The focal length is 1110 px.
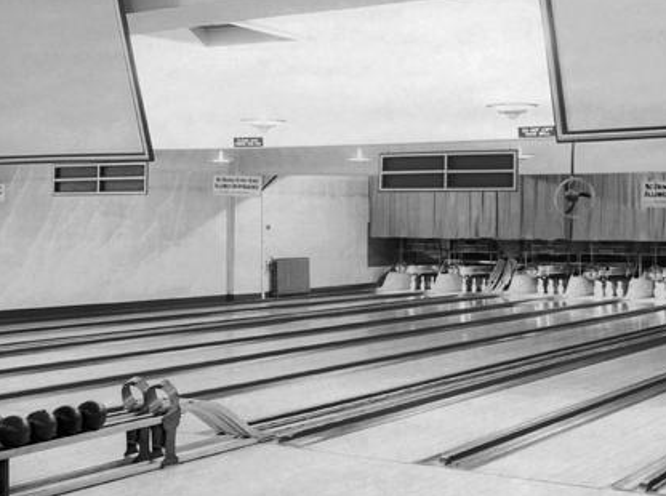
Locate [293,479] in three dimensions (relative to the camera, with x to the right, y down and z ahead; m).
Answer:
(-0.21, 1.24, 5.95)

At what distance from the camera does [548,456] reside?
6512mm

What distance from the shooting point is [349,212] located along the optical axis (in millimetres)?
22562

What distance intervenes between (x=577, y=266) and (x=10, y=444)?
56.1 ft

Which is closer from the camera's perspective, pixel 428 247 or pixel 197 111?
pixel 197 111

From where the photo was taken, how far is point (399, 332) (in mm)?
13412

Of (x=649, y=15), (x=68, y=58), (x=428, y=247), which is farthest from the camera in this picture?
(x=428, y=247)

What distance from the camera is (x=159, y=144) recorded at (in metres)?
14.0

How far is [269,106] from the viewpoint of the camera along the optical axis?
38.6 ft

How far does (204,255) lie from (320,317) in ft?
13.4

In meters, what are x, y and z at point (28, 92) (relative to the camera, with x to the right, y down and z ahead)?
(-1.09, -0.56, 4.21)

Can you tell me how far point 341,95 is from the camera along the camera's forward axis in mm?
10846

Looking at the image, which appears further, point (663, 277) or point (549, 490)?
point (663, 277)

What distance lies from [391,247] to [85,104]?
1964cm

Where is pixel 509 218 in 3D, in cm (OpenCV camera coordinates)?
(341, -57, 2134)

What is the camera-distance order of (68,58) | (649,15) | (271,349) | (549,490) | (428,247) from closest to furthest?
(649,15) → (68,58) → (549,490) → (271,349) → (428,247)

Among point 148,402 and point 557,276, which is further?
point 557,276

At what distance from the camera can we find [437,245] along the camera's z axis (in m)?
23.4

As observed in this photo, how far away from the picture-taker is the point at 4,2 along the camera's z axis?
4166 mm

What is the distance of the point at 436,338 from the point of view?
12825 millimetres

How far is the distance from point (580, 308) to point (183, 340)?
292 inches

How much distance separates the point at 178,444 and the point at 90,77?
3.39m

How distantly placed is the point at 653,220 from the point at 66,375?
1260 cm
